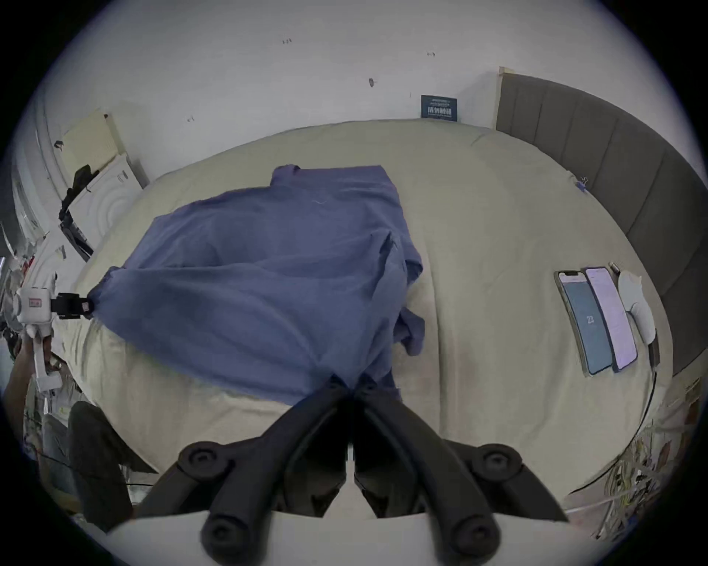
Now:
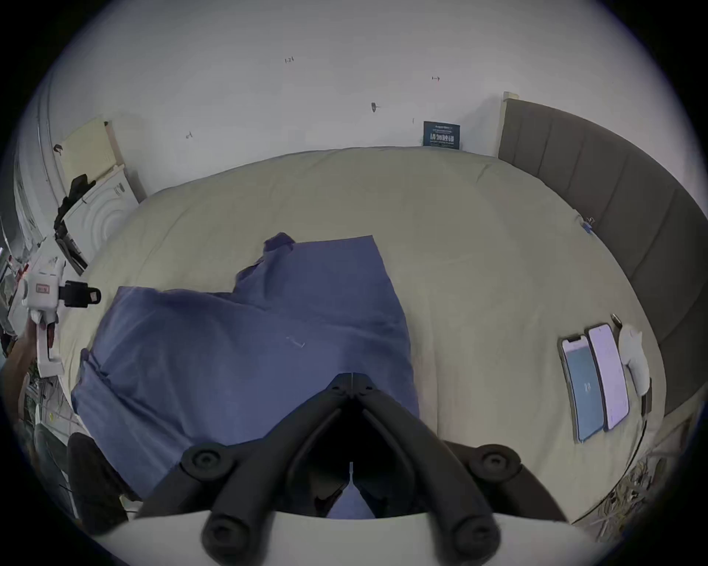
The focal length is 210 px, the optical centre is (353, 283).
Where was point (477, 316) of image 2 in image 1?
[472, 246]
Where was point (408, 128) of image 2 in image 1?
[405, 102]
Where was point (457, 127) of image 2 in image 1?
[454, 101]
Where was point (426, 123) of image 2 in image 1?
[423, 97]
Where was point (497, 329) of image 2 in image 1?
[493, 258]
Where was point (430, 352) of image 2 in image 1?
[428, 273]
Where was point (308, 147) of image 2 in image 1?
[308, 123]
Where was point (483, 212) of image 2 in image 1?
[476, 168]
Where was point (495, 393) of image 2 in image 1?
[496, 314]
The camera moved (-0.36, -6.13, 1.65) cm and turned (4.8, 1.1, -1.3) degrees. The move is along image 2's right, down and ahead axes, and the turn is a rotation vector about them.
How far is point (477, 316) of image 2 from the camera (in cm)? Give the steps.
Same point in image 1: (472, 246)
Lens distortion: too large to triangulate
Estimated depth ≈ 21.8 cm
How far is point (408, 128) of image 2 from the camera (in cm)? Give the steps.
Same point in image 1: (405, 102)
Lens distortion: too large to triangulate
Estimated depth ≈ 74.6 cm
